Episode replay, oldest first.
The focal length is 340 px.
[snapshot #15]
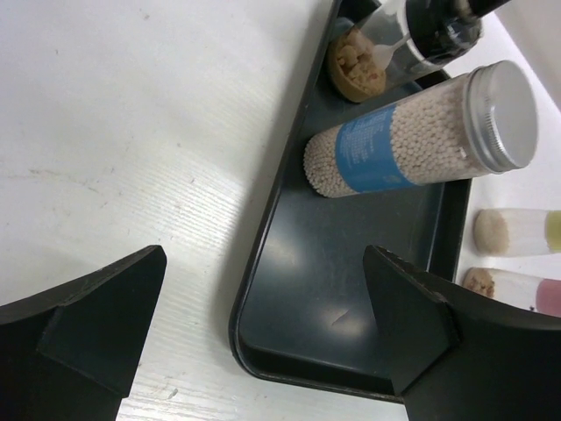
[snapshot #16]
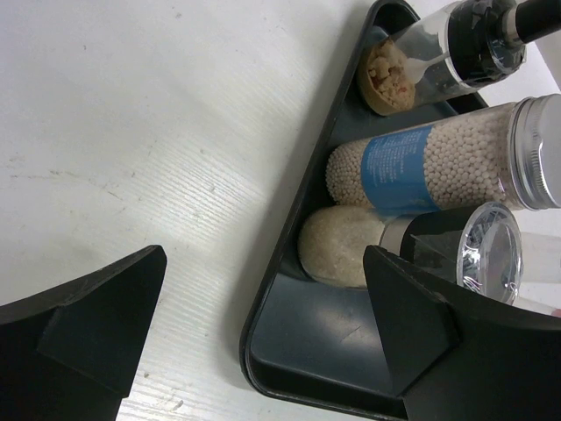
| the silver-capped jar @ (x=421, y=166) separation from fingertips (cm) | 11.9 |
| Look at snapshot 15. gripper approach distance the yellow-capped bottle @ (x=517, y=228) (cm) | 15.5 |
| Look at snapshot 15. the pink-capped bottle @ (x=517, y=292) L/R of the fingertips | right |
